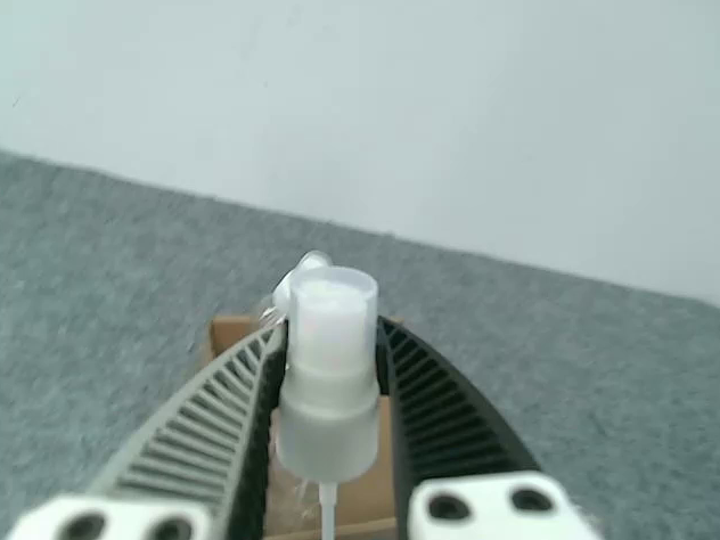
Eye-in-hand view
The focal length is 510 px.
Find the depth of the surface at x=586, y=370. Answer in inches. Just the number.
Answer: 23.3
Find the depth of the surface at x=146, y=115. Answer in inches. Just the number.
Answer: 22.0
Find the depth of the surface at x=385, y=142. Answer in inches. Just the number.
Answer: 22.9
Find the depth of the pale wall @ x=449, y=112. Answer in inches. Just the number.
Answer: 21.8
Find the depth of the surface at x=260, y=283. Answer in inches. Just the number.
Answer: 20.6
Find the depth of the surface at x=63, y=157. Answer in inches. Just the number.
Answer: 23.4
